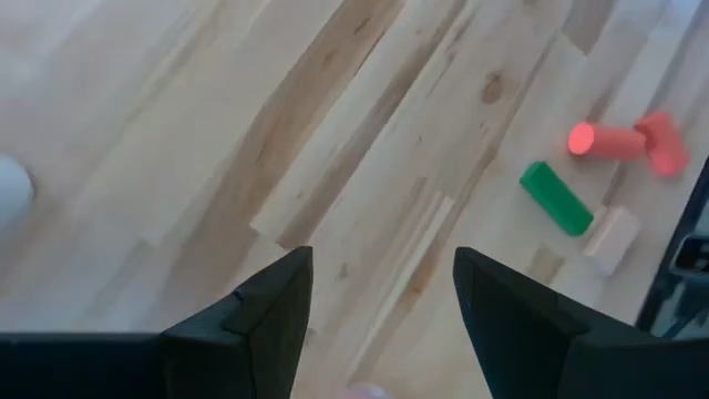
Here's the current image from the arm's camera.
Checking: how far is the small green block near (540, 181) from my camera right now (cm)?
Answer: About 32.4cm
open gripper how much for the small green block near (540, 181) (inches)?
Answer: About 1.1in
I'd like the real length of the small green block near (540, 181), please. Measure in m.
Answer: About 0.080m
